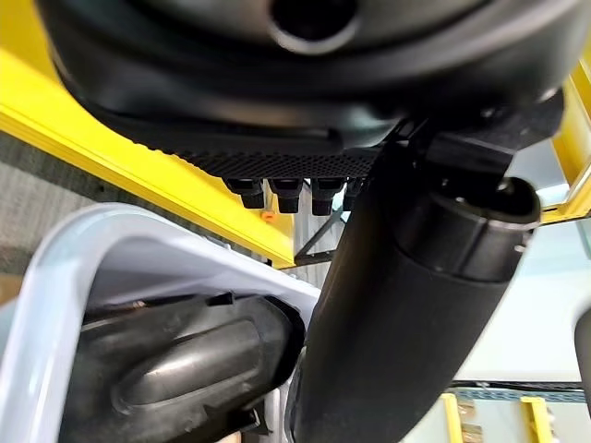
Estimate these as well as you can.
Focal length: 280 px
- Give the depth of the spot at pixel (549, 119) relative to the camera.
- The distance between the lens and the spot at pixel (549, 119) is 5.1 cm.
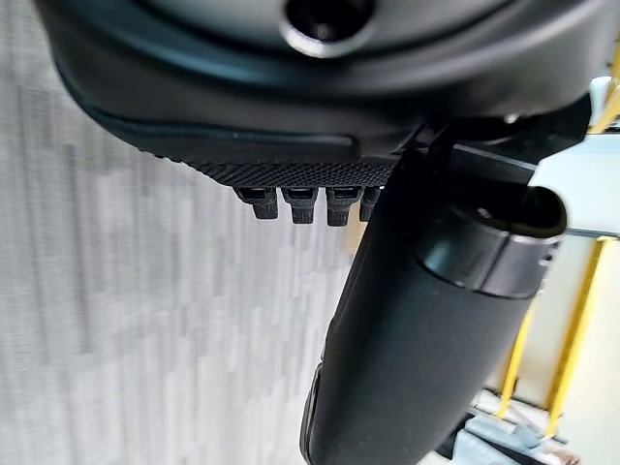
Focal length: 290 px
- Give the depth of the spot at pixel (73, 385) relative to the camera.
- The distance between the lens and the spot at pixel (73, 385) is 62.0 cm.
